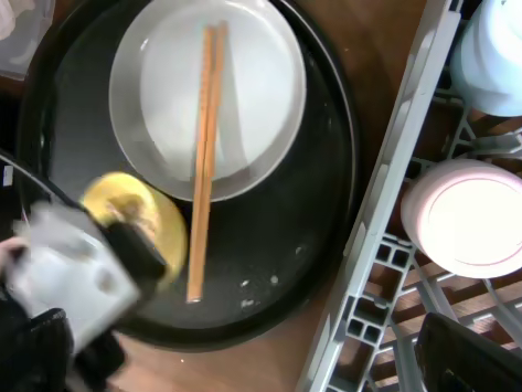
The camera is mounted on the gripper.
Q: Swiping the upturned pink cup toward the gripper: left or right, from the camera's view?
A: Left
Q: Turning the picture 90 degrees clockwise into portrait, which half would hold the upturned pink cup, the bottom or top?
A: Bottom
